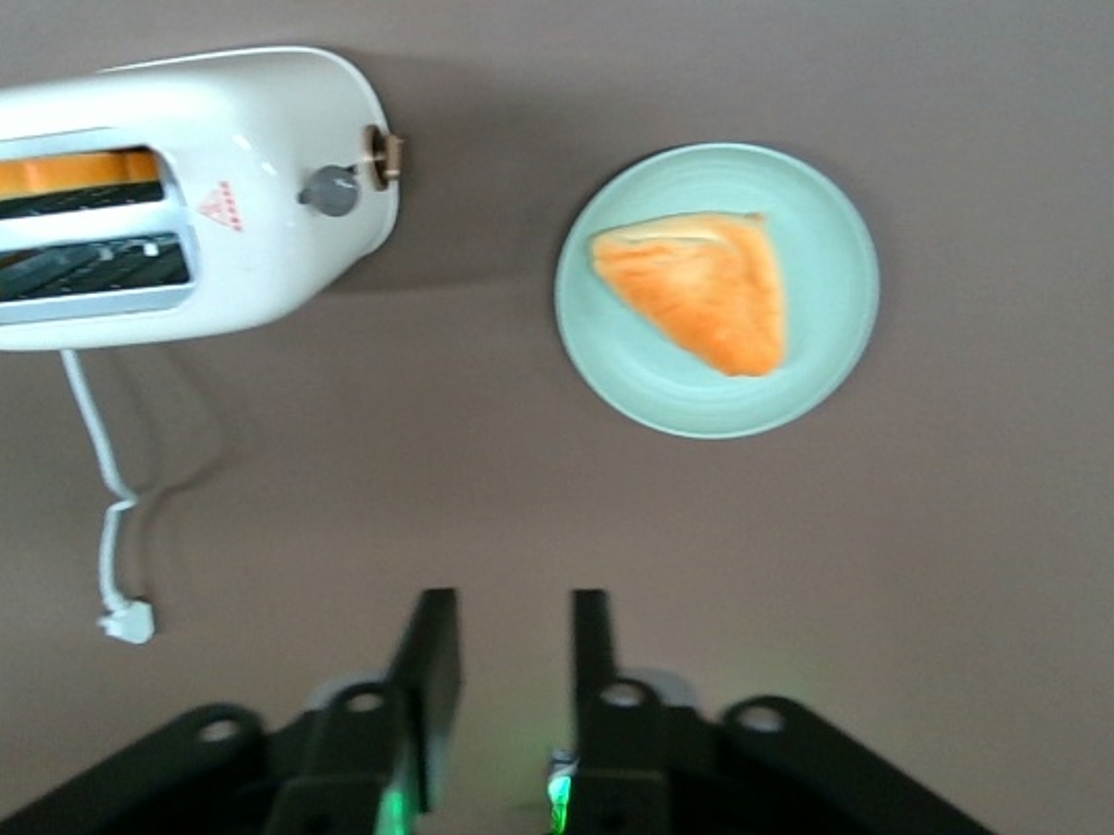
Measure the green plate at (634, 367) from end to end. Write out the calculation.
True size ≈ 20.5 cm
Edges: (554, 290), (877, 290)
Size in the image = 877 - 554 = 323 px
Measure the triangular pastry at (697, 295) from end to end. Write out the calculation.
True size ≈ 10.1 cm
Edges: (626, 301), (784, 290)
Size in the image = √((784 - 626)² + (301 - 290)²) = 158 px
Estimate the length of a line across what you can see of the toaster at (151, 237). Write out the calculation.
True size ≈ 13.1 cm
Edges: (128, 67), (166, 339)
Size in the image = √((166 - 128)² + (339 - 67)²) = 275 px
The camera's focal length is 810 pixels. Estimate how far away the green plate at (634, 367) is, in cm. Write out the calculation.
Depth = focal length · true size / size in the image = 810 · 20.5 / 323 = 51.4 cm
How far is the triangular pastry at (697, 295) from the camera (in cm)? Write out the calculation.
Depth = focal length · true size / size in the image = 810 · 10.1 / 158 = 51.8 cm
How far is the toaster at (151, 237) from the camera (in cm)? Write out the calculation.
Depth = focal length · true size / size in the image = 810 · 13.1 / 275 = 38.6 cm
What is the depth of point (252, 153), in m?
0.36
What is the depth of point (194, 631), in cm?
69.5
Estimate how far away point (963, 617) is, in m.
0.61
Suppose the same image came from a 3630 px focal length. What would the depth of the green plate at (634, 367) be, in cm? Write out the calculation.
Depth = focal length · true size / size in the image = 3630 · 20.5 / 323 = 230.4 cm
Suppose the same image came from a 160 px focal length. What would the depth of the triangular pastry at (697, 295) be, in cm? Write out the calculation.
Depth = focal length · true size / size in the image = 160 · 10.1 / 158 = 10.2 cm
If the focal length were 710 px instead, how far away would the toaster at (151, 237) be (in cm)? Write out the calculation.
Depth = focal length · true size / size in the image = 710 · 13.1 / 275 = 33.8 cm
